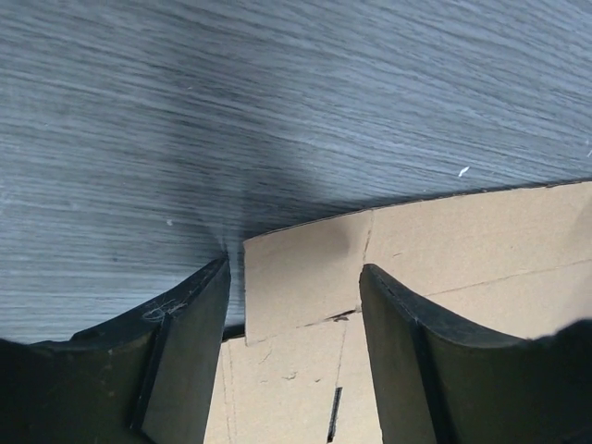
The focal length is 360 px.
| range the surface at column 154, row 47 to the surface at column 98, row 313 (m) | 0.104 |
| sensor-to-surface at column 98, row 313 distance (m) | 0.146 |
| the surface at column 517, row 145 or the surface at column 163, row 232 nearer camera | surface at column 163, row 232 |
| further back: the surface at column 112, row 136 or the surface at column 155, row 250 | surface at column 155, row 250 |
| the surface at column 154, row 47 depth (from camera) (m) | 0.107 |
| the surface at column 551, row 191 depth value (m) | 0.191 |
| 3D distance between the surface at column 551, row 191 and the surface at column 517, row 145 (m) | 0.043 |
